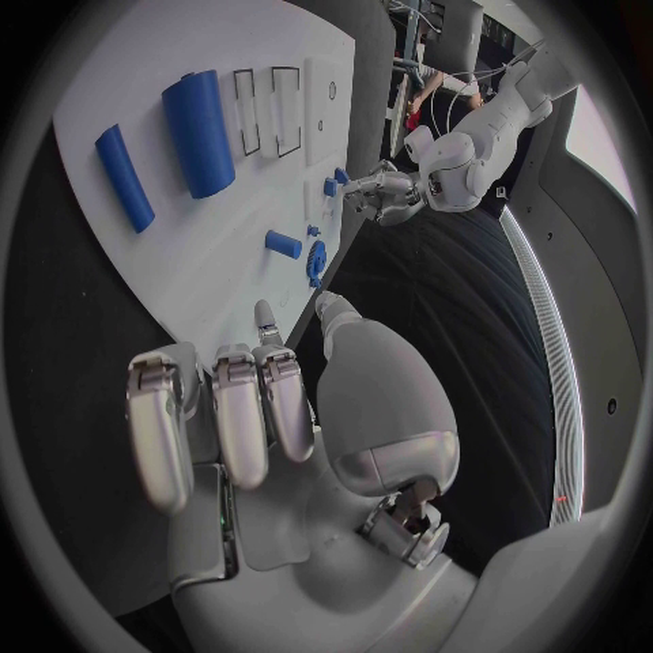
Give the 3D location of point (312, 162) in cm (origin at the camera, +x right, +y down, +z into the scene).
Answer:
(-1.2, -17.3, 20.7)

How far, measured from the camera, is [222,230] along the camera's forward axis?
0.133 m

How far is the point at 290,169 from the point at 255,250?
0.300 feet

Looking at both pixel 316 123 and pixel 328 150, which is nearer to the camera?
pixel 316 123

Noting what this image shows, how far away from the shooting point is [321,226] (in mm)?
322

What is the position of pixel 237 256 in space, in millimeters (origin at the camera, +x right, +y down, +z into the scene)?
(-77, -51, 153)

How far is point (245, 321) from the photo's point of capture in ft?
0.624

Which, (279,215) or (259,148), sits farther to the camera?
(279,215)

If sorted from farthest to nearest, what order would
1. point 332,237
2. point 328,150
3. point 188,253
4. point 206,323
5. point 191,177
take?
point 332,237 → point 328,150 → point 206,323 → point 188,253 → point 191,177

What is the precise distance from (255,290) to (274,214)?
0.232ft

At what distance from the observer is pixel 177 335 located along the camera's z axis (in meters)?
0.116

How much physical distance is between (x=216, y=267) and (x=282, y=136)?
0.120m

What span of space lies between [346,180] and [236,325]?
26.0 centimetres

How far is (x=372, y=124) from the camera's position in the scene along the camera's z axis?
39.0 cm

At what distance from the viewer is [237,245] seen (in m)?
0.150

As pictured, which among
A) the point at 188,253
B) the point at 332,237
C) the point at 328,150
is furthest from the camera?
the point at 332,237

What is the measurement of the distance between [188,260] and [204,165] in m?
0.058

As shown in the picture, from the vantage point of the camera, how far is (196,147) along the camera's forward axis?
70mm

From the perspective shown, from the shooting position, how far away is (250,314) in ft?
0.649

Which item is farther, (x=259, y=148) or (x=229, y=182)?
(x=259, y=148)

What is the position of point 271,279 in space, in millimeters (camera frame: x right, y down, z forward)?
(-61, -45, 216)

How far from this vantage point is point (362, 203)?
1.035ft

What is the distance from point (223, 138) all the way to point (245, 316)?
0.456ft
